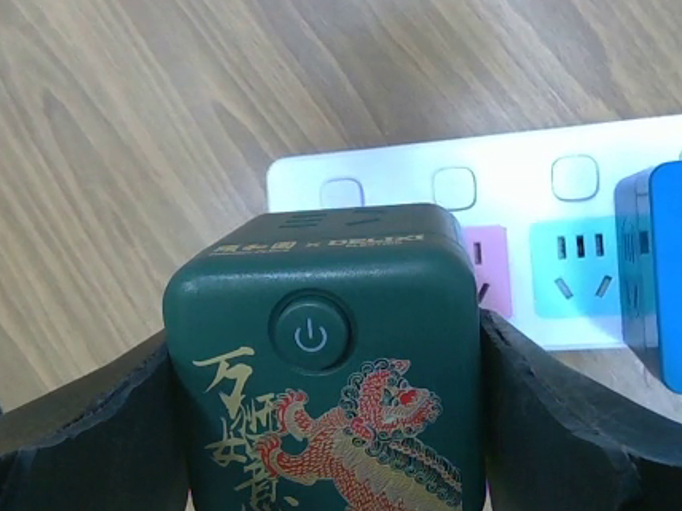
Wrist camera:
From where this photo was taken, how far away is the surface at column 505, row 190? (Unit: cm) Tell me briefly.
In camera coordinates, the surface at column 505, row 190 has a depth of 21.8cm.
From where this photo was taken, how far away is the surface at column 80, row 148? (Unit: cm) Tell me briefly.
In camera coordinates, the surface at column 80, row 148 has a depth of 30.2cm.
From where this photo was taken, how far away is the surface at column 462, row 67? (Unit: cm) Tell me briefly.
In camera coordinates, the surface at column 462, row 67 has a depth of 25.2cm.
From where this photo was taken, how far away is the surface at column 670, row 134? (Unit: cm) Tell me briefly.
In camera coordinates, the surface at column 670, row 134 has a depth of 20.1cm.
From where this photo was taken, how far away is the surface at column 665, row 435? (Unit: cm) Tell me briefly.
In camera coordinates, the surface at column 665, row 435 has a depth of 7.5cm.
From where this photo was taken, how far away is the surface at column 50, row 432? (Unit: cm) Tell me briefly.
In camera coordinates, the surface at column 50, row 432 has a depth of 8.2cm.
